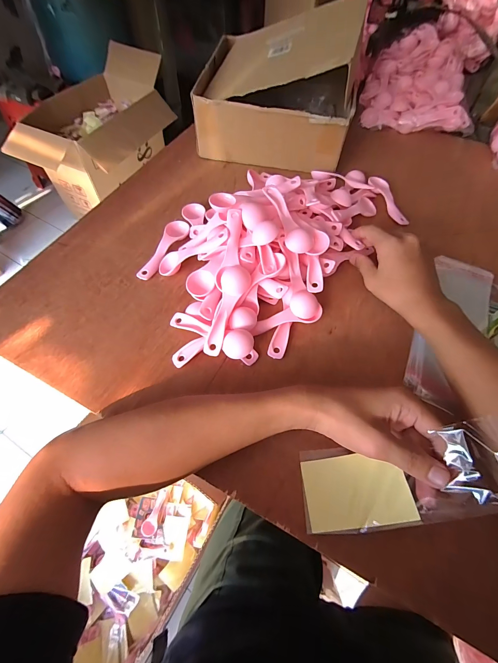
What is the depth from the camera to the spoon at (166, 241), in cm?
42.1
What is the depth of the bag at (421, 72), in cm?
62.8
